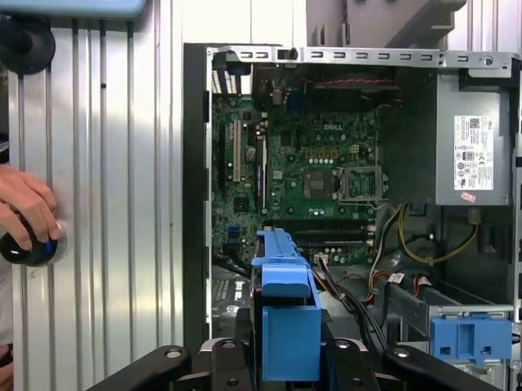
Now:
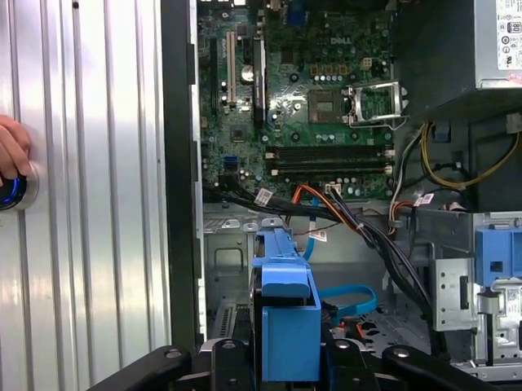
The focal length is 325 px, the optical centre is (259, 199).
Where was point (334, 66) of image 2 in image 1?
[326, 150]
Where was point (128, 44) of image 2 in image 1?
[147, 121]
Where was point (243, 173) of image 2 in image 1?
[244, 241]
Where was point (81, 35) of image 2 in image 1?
[107, 112]
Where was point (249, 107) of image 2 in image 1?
[251, 184]
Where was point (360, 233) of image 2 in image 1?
[341, 301]
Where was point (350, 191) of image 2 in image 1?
[336, 259]
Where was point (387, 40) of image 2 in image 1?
[373, 127]
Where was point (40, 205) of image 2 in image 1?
[67, 259]
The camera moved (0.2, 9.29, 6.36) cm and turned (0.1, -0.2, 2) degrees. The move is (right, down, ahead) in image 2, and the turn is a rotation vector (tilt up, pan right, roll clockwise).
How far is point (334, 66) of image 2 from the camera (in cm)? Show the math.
Match in image 1: (326, 150)
Lens distortion: small
With the camera's turn undone = (326, 150) rotated by (-0.1, 0.2, -2) degrees = (325, 148)
Shift in y = 148 - 66 = 82 px
Pixels from centre = 148 - 199 = -51 px
Depth = (focal length * move down - pixels from centre * move ahead) / shift = (325 * 9.29 - (-51) * 6.36) / 82 = (3019.25 - (-324.36)) / 82 = 3343.61 / 82 = 40.8 cm
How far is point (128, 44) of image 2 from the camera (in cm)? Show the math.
Match in image 1: (147, 121)
Lens distortion: small
With the camera's turn undone = (147, 121) rotated by (-0.1, 0.2, -2) degrees = (146, 126)
Shift in y = 126 - 44 = 82 px
Pixels from centre = 126 - 199 = -73 px
Depth = (focal length * move down - pixels from centre * move ahead) / shift = (325 * 9.29 - (-73) * 6.36) / 82 = (3019.25 - (-464.28)) / 82 = 3483.53 / 82 = 42.5 cm
